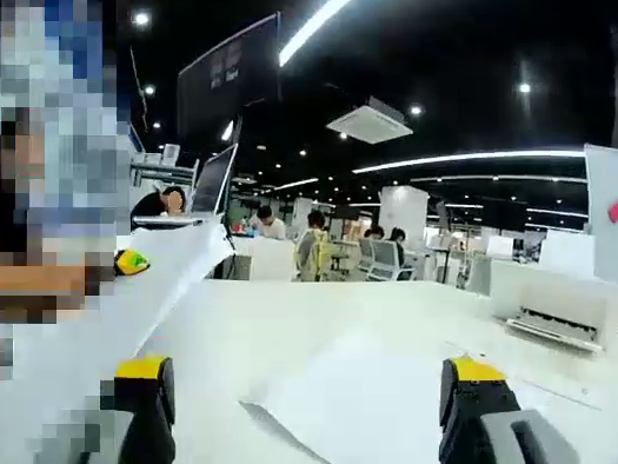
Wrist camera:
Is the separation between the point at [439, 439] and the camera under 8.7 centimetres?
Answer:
No
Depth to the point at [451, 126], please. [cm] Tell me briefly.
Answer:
The camera is separated from the point at [451, 126] by 299.3 centimetres.
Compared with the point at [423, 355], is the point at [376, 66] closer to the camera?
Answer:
No
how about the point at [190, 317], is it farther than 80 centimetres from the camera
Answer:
No
